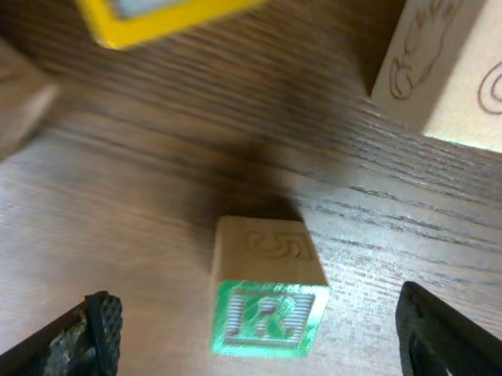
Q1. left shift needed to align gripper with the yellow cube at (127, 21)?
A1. yes

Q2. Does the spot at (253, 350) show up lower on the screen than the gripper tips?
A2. yes

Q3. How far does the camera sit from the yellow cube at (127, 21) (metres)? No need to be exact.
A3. about 0.06 m

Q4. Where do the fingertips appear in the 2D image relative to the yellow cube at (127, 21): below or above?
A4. below

